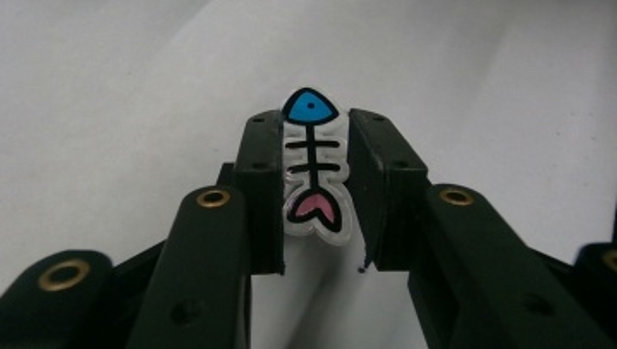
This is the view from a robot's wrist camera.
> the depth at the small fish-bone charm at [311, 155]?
10.2 cm
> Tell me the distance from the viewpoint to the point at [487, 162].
12.4 cm
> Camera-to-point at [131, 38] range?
14.0 cm
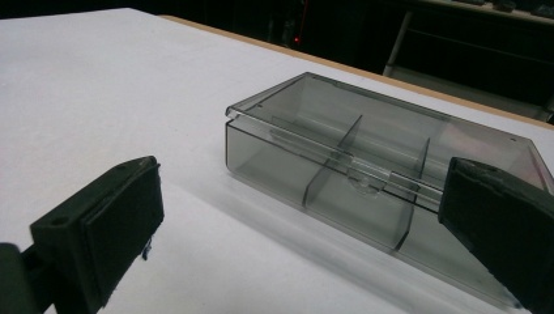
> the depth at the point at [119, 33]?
44.7 cm
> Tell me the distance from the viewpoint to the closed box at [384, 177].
13.7 cm
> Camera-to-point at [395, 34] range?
147.2 cm
